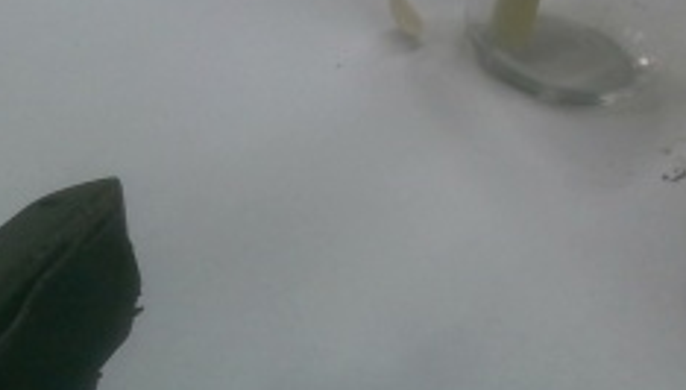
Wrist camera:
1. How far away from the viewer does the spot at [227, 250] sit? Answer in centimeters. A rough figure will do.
The spot at [227, 250] sits about 18 centimeters away.
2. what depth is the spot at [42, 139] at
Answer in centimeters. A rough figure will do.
21 centimeters, roughly.
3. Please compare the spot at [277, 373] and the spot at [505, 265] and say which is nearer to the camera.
Looks like the spot at [277, 373].
